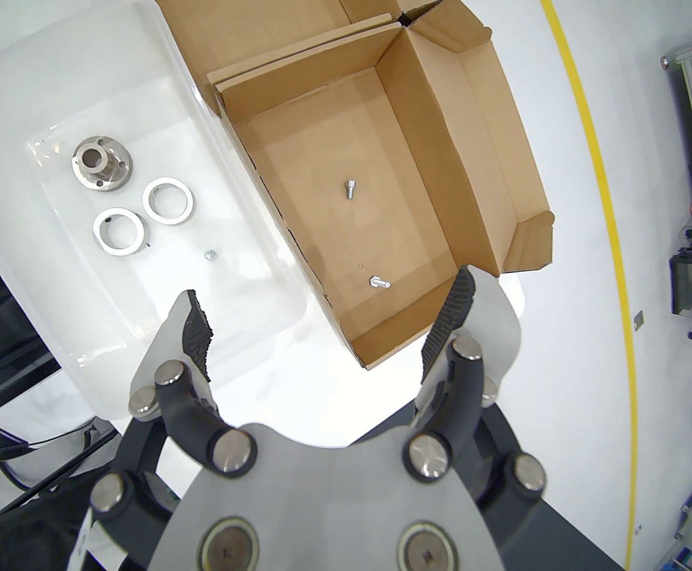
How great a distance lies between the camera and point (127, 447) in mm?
71

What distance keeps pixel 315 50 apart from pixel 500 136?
35.1cm

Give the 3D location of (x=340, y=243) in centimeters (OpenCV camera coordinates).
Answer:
(1.1, -4.6, 33.6)

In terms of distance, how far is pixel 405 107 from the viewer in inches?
12.37

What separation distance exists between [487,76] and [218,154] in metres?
0.45

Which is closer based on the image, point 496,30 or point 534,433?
point 496,30

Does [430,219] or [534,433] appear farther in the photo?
[534,433]

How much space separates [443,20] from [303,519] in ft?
1.44

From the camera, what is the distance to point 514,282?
42.3cm

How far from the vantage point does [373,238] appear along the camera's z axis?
34.6 centimetres

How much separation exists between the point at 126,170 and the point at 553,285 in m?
1.86

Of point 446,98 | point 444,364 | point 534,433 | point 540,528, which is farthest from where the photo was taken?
point 534,433

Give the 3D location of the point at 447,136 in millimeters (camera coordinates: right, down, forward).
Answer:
(135, -165, 288)

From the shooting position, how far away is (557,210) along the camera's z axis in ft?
4.33

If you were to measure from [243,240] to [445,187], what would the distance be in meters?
0.26

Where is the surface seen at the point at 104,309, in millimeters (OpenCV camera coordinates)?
(-251, 33, 283)

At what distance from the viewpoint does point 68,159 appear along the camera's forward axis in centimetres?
25.5

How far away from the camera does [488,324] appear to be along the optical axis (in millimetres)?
89

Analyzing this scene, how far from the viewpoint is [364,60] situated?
29.7 cm

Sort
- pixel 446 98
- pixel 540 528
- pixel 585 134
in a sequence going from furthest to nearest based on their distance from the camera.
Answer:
pixel 585 134 > pixel 540 528 > pixel 446 98

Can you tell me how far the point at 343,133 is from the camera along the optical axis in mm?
322

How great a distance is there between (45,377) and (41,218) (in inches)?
21.22

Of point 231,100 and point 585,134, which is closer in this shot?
point 231,100
